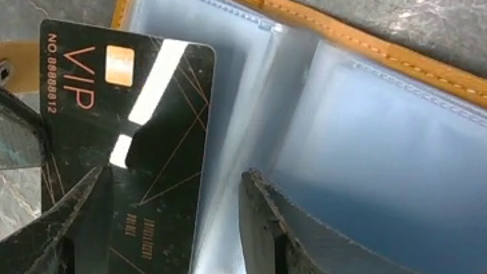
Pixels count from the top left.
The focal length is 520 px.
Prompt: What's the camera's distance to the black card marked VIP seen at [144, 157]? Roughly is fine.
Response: 6 inches

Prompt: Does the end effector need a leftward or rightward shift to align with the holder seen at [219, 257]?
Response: right

